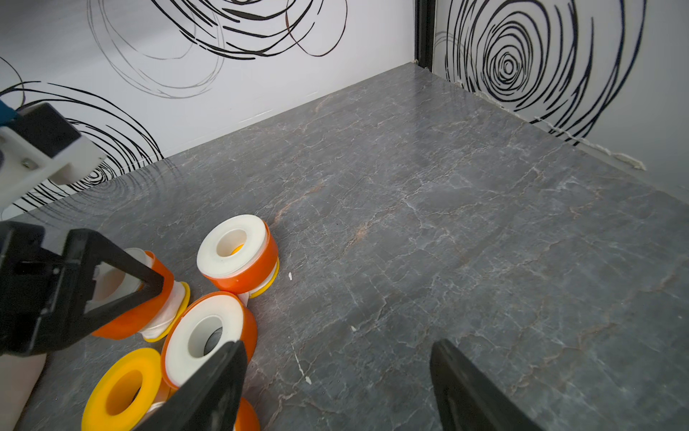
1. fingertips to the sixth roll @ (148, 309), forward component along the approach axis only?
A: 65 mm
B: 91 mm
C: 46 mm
B
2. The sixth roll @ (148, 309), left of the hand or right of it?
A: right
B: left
B
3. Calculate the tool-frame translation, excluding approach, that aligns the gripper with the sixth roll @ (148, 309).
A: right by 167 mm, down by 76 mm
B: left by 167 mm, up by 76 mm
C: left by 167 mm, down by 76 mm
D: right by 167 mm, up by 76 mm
C
